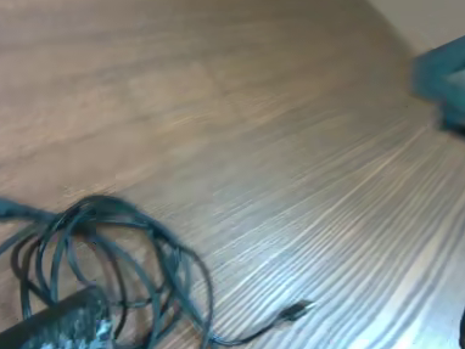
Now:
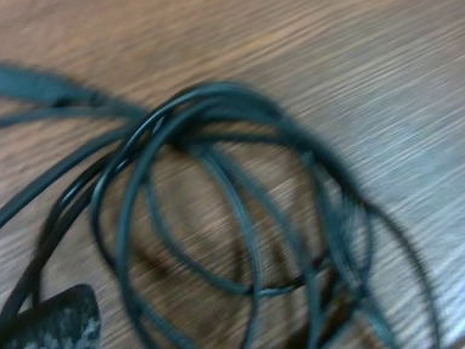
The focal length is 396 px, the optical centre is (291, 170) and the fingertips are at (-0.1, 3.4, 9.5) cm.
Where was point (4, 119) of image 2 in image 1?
out of view
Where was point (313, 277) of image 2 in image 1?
[157, 298]
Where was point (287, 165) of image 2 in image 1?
[141, 239]
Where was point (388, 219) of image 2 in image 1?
[201, 266]
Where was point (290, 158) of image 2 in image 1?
[142, 235]
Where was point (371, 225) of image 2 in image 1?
[190, 269]
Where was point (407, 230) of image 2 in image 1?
[211, 271]
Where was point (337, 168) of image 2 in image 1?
[171, 239]
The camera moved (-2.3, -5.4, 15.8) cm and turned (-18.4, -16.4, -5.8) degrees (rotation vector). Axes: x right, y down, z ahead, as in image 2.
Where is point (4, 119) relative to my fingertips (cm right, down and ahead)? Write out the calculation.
Match in image 1: out of view, so can't triangulate
Depth ≈ 14.0 cm
Right of the camera ≈ -10.3 cm
Down from the camera ≈ -1.8 cm
Offset = (right, down, depth) - fingertips = (-10.3, -1.8, 14.0) - (-0.1, 3.4, 9.5) = (-10.2, -5.2, 4.5) cm
Would the fingertips close on that exact spot? no
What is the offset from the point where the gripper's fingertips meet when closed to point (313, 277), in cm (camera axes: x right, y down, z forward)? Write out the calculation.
Match in image 1: (157, 298)
Lens distortion: small
Without the rotation = (157, 298) rotated by (18.4, 16.4, 5.8) degrees = (274, 156)
Parallax in y = 156 - 277 = -121 px
Pixels from centre = 156 - 170 = -14 px
Depth = (focal length · move down - pixels from centre · move ahead) / parallax = (396 · (-5.4) - (-14) · 15.8) / (-121) = (-2138.4 - (-221.2)) / (-121) = -1917.2 / (-121) = 15.8 cm
Right of the camera = (x - centre x) · depth / focal length = (313 - 291) · 15.8 / 396 = 0.9 cm
Down from the camera = (y - centre y) · depth / focal length = (277 - 170) · 15.8 / 396 = 4.3 cm
Offset = (right, down, depth) - fingertips = (0.9, 4.3, 15.8) - (-0.1, 3.4, 9.5) = (1.0, 0.9, 6.3) cm
Would the fingertips close on that exact spot? no
